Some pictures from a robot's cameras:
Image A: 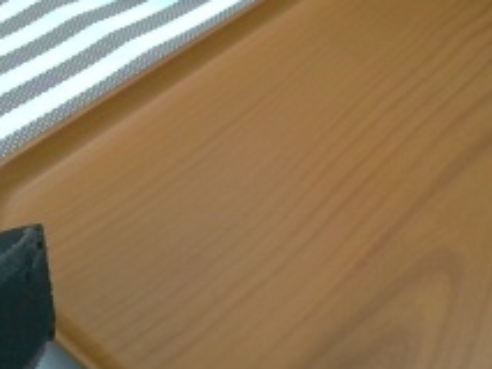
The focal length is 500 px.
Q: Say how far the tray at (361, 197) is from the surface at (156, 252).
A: 83 mm
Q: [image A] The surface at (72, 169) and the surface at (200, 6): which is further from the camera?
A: The surface at (200, 6)
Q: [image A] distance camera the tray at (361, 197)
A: 198 mm
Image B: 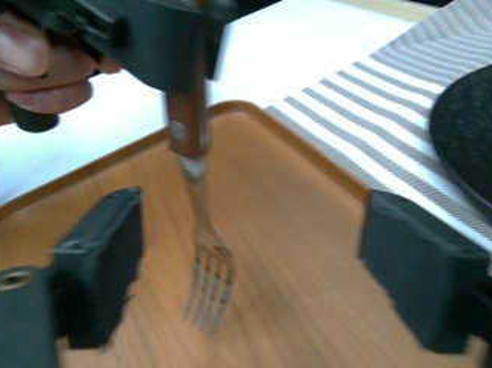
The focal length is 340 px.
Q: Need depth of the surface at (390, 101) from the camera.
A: 312 mm
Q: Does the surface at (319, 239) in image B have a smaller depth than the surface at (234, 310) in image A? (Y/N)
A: N
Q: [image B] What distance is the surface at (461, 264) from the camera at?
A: 69 mm
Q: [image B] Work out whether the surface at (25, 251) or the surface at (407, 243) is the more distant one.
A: The surface at (25, 251)
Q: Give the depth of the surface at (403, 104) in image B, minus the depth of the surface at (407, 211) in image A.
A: 110 mm
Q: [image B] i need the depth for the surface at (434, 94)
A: 308 mm
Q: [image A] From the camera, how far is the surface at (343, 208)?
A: 193 mm
